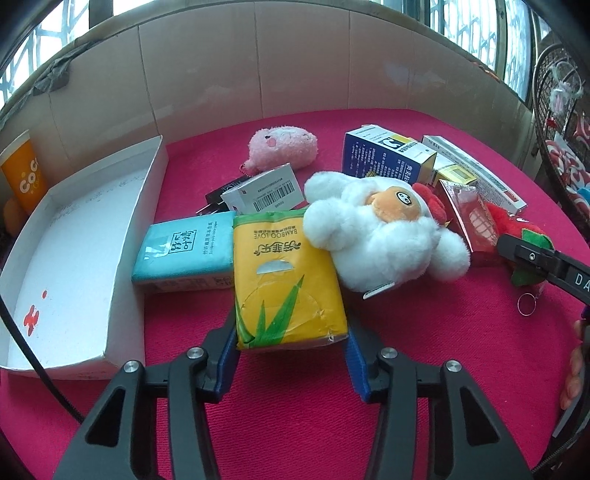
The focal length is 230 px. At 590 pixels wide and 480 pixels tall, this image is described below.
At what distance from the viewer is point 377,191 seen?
11.2 cm

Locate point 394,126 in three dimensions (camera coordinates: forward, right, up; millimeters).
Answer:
(350, 191, 232)

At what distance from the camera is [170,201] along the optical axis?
211mm

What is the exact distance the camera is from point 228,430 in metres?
0.09

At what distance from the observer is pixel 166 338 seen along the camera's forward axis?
118 mm

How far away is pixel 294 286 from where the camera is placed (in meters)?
0.10

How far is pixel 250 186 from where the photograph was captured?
0.15 m

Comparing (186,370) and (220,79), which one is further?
(220,79)

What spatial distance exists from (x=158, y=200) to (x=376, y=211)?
0.722ft

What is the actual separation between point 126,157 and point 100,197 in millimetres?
70

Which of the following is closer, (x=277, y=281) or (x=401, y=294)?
(x=277, y=281)

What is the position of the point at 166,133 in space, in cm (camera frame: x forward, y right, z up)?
(31.9, -22.2, 20.8)

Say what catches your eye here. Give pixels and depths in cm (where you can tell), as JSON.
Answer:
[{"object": "barcode box", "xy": [266, 188], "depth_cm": 15.4}, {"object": "pink plush", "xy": [284, 147], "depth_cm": 20.4}, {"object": "yellow tissue pack", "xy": [286, 277], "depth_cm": 10.5}, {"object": "white plush", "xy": [380, 225], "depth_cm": 9.9}, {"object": "blue-white box", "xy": [384, 155], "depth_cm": 17.3}, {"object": "orange cup", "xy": [22, 173]}]

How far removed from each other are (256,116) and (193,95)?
128 millimetres

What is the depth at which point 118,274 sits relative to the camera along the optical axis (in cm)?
10.3

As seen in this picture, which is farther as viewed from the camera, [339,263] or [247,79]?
[247,79]

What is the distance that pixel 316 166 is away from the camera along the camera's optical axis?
0.24 m

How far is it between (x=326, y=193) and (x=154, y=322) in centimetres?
13.7
